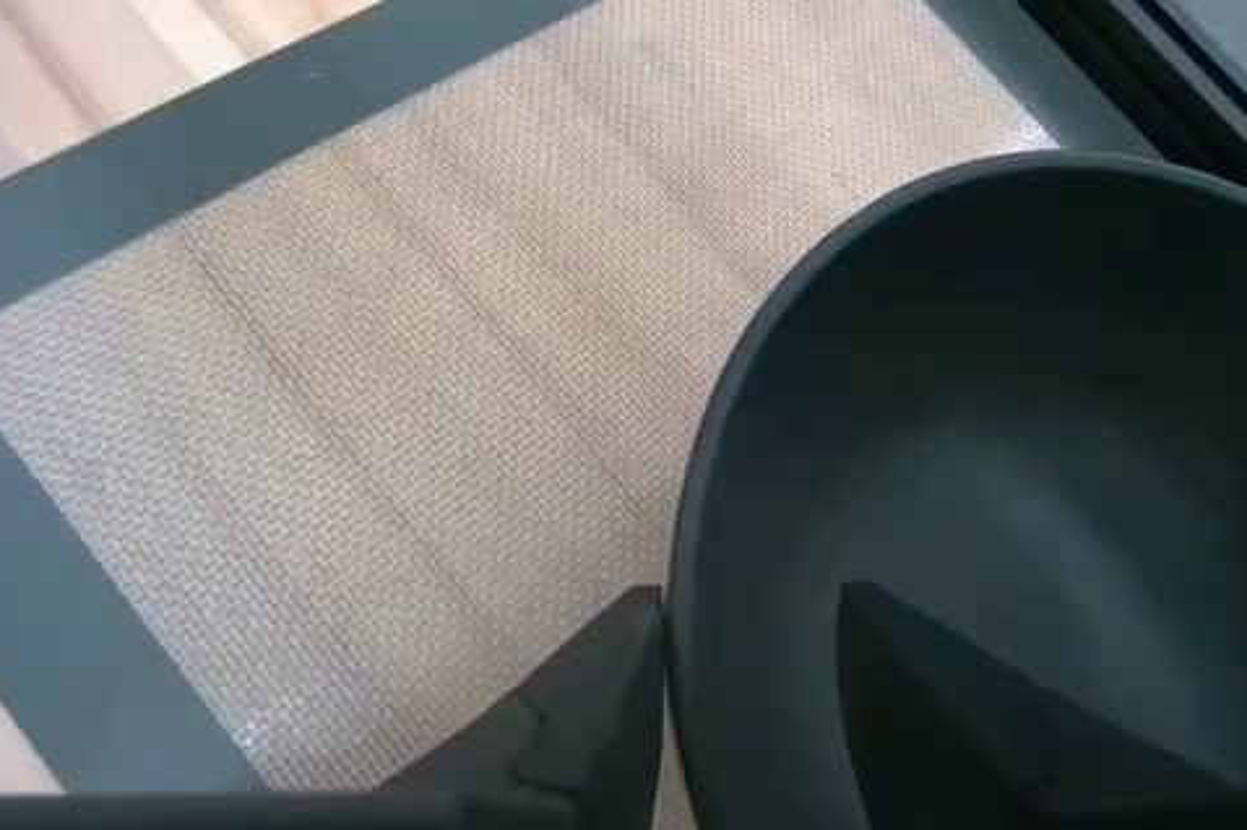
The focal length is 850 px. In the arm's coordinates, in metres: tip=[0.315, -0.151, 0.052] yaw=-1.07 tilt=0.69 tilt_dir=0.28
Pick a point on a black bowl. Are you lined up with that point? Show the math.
Black bowl: at (1102, 495)
Where the gripper would land if lowered vertically: (673, 664)
Offset right in the image ≈ 0.072 m
Offset up in the image ≈ 0.028 m
Image right, in the arm's axes = (cos(yaw), sin(yaw)) = (cos(-1.07), sin(-1.07)) = (0.480, -0.877)
Image up, in the arm's axes = (-sin(yaw), cos(yaw)) = (0.877, 0.480)
Move = offset right × image right + offset up × image up = 0.072 × (0.480, -0.877) + 0.028 × (0.877, 0.480) = (0.059, -0.050) m
Goal = tip + move = (0.315, -0.151) + (0.059, -0.050) = (0.374, -0.201) m
Distance to move = √(0.059² + (-0.050)²) = 0.077 m
Lined up (within 0.02 m)? 0.077 ≥ 0.02, so no
